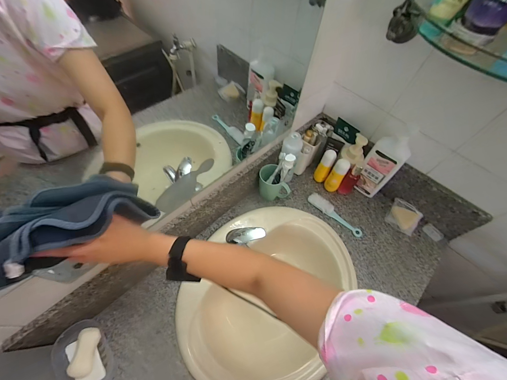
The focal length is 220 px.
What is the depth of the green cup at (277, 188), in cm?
76.2
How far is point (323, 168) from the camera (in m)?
0.776
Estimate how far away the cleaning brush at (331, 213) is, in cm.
76.4
